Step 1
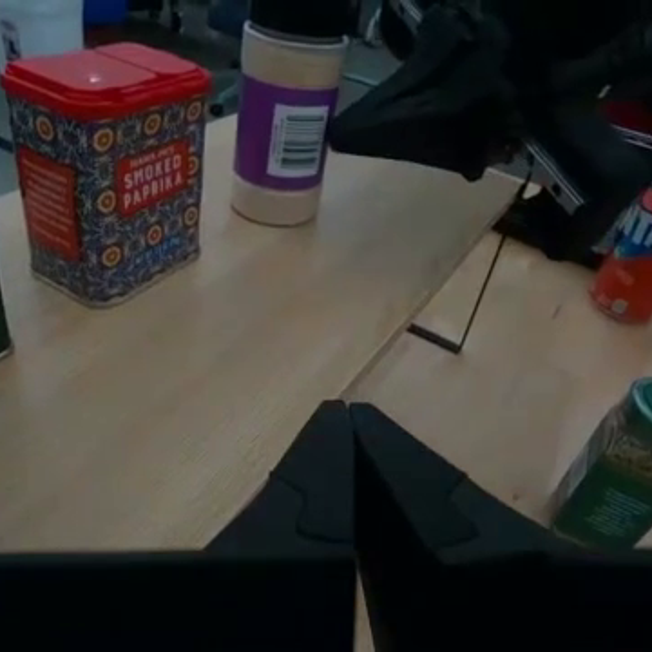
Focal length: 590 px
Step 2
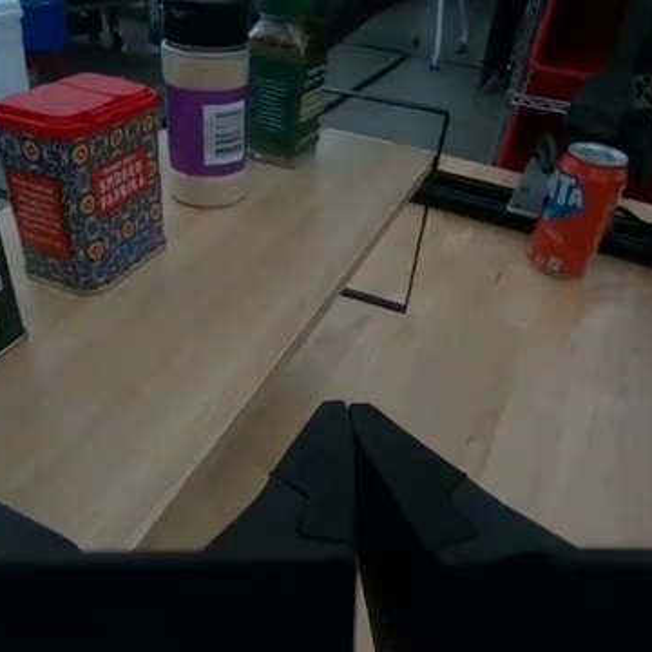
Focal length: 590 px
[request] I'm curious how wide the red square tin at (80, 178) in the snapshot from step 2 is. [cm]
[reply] approximately 6.8 cm
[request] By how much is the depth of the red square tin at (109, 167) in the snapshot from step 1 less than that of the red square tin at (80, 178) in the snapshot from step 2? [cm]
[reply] 4.2 cm
